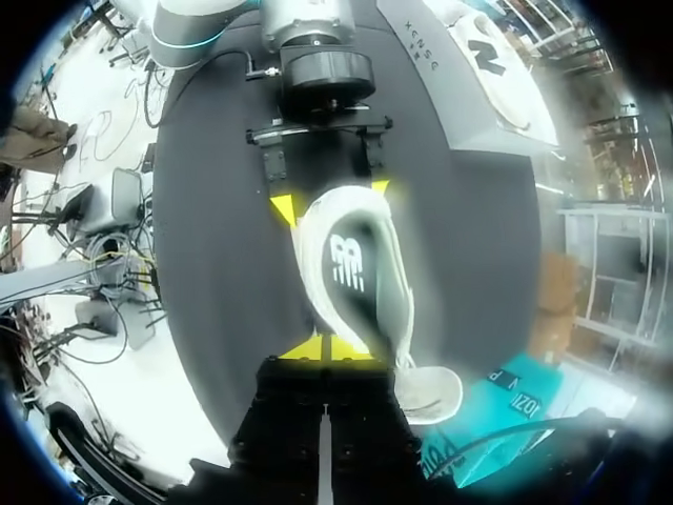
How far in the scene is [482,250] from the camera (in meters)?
0.292

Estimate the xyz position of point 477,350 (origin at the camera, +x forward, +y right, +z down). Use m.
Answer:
(0.313, 0.273, 0.176)

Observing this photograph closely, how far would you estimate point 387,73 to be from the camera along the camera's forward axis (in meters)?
0.242

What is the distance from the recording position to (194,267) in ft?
0.737

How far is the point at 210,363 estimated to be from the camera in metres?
0.236

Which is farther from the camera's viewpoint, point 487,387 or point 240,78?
point 487,387

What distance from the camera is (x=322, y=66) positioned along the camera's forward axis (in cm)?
10.8

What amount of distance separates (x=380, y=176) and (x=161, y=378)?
59.64 inches

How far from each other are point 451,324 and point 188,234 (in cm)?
38.1

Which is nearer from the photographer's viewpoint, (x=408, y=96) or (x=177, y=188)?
(x=177, y=188)

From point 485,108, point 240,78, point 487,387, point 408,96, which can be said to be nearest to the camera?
point 485,108

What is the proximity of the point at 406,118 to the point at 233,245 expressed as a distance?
0.279 m

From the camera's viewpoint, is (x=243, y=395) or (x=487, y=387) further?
(x=487, y=387)

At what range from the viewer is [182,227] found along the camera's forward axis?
0.218 m

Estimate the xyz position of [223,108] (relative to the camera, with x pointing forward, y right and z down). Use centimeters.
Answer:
(21.2, -13.4, -18.4)

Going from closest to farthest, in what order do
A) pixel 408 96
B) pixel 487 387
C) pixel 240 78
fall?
pixel 240 78, pixel 408 96, pixel 487 387

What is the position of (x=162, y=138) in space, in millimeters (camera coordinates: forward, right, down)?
(200, -221, -154)

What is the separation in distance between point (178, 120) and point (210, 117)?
0.169 feet

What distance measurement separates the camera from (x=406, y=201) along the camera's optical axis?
0.261 m

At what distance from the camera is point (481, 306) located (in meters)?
0.302

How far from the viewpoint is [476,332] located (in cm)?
30.7

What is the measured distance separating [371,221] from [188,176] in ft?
0.707
